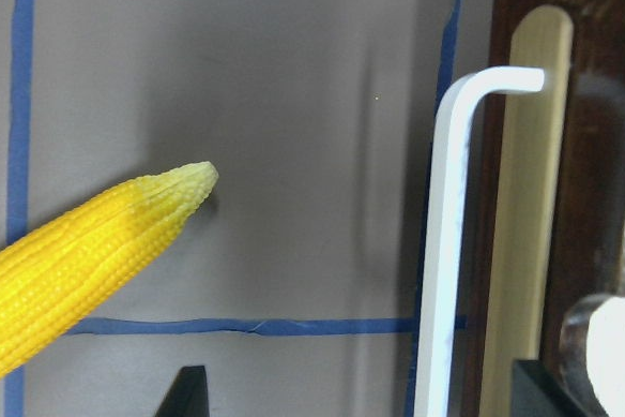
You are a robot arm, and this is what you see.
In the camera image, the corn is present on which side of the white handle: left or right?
left
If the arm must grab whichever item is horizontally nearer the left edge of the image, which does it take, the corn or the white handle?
the corn
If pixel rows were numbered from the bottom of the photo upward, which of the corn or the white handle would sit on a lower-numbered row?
the corn
